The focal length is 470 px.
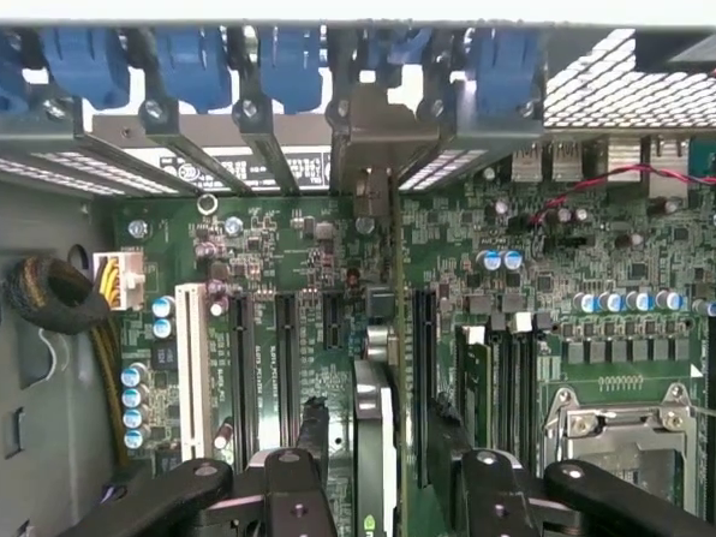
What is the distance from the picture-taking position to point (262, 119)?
4.06 inches

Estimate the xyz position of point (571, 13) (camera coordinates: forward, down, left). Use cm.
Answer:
(6.5, -3.5, -2.9)

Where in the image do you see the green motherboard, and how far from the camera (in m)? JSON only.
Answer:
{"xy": [549, 280], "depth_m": 0.219}

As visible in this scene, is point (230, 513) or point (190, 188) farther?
point (190, 188)

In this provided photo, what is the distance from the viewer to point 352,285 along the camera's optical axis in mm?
213

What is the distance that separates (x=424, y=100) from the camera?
0.105 m

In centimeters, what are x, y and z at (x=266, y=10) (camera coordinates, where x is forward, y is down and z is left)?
(6.2, -3.4, 1.2)

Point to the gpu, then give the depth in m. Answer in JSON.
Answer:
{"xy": [376, 449], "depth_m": 0.144}

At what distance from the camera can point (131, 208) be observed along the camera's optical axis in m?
0.206

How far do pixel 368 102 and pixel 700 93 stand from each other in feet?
0.359

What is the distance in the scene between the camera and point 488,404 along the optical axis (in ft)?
0.639

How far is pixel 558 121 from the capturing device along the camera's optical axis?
0.569 feet

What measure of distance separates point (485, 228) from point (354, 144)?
0.124 metres

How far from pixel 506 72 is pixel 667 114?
10.8cm

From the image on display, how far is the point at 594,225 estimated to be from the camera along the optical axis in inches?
8.66

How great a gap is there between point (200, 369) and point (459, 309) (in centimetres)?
11.7

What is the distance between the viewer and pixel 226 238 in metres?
0.210

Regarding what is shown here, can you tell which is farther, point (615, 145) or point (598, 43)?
point (615, 145)

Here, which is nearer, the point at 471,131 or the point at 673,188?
the point at 471,131
